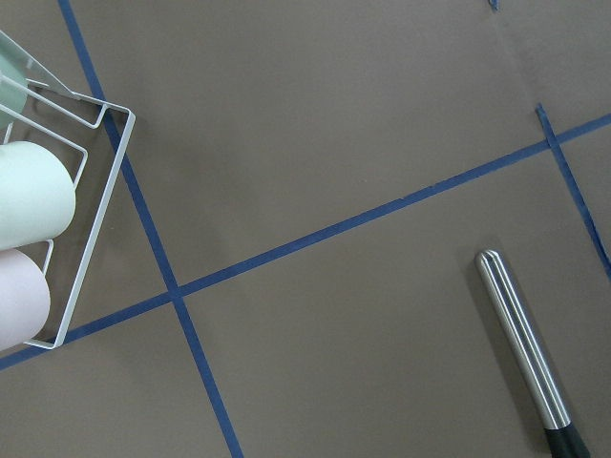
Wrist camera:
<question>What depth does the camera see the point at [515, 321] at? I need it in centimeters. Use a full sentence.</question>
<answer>By my estimate, the point at [515, 321] is 41.8 cm from the camera.</answer>
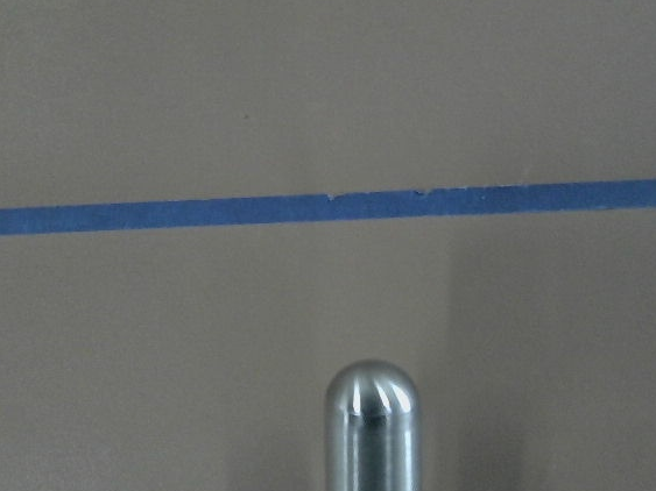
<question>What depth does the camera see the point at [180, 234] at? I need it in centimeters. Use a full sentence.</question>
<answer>By my estimate, the point at [180, 234] is 19.9 cm from the camera.</answer>
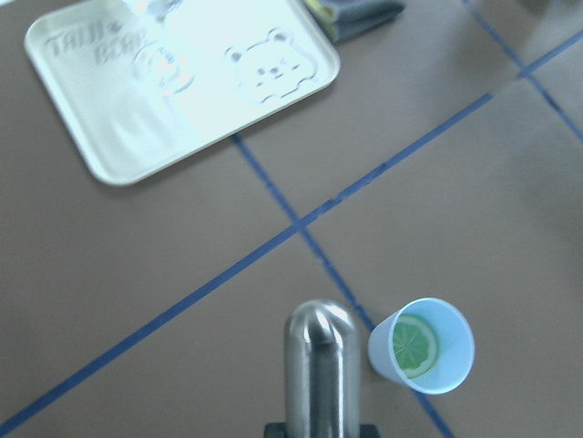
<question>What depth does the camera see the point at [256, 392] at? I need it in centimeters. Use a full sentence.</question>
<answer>By my estimate, the point at [256, 392] is 39.8 cm from the camera.</answer>
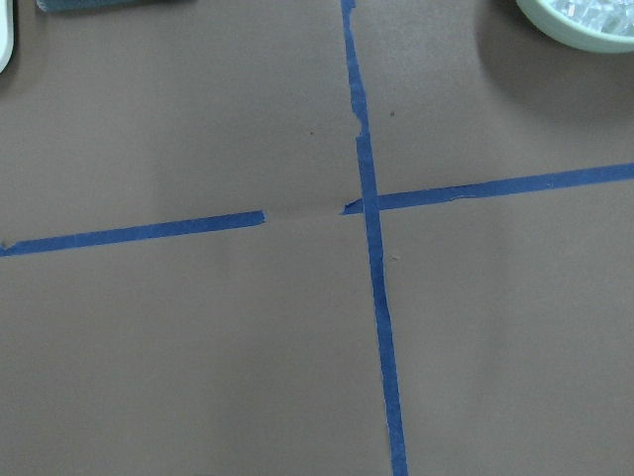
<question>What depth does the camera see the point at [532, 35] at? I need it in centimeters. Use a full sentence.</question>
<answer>By my estimate, the point at [532, 35] is 29.3 cm from the camera.</answer>
